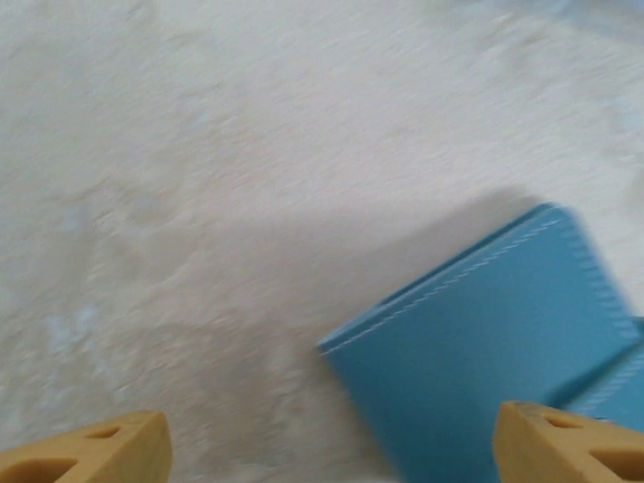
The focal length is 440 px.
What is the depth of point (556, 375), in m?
0.112
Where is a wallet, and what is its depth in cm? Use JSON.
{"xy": [519, 319], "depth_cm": 11.2}
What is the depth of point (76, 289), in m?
0.119
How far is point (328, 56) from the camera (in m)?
0.127
